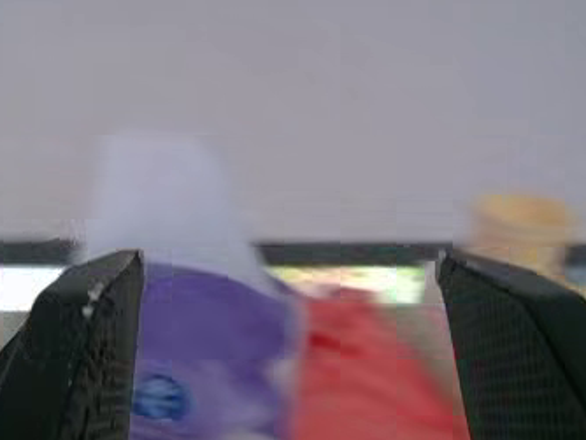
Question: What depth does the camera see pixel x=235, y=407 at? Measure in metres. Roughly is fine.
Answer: 0.34 metres

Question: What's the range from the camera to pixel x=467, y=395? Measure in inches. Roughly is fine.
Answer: 4 inches

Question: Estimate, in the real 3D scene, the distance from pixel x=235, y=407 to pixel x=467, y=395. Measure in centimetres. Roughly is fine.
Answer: 26 centimetres

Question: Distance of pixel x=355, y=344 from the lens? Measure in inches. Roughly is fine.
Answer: 18 inches

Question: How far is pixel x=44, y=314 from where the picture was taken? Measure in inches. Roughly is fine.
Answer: 3 inches

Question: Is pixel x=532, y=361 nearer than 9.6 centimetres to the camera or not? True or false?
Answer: true

